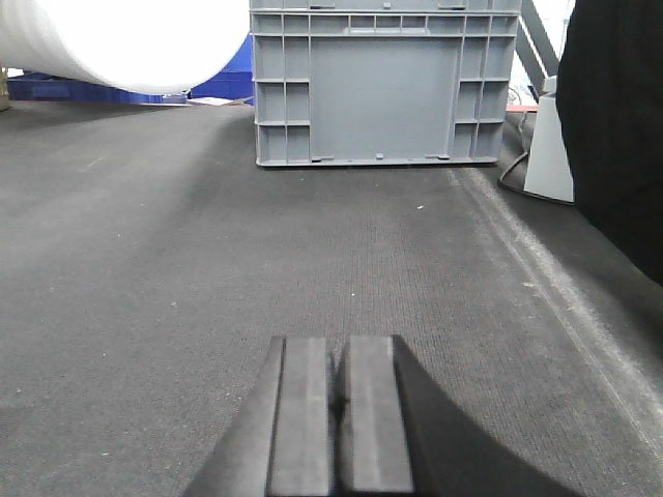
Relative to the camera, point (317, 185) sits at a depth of 73.7 cm.
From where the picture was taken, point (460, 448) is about 7.3 cm away.
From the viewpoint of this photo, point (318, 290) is 46.1 cm away.
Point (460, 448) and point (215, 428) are 26.2 cm apart.
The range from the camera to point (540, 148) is 65.8 cm.
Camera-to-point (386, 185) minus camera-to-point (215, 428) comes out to 43.3 cm.
